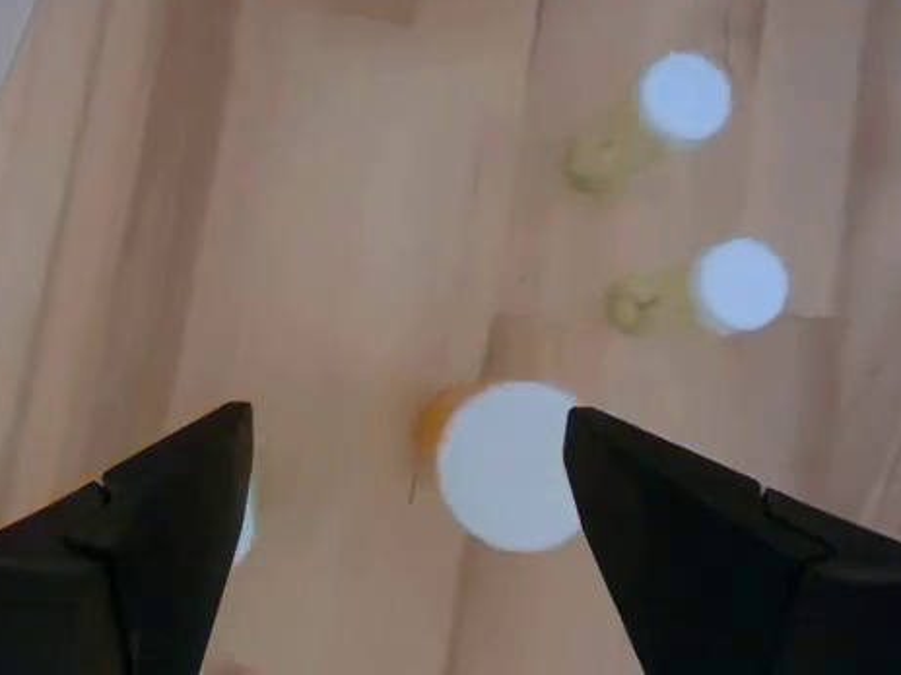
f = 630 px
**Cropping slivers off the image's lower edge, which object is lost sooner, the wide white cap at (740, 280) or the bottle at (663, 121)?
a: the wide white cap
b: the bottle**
a

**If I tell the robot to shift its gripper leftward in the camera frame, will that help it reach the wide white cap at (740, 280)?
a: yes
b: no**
b

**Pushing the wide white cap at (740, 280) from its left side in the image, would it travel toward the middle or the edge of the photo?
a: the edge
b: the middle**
a

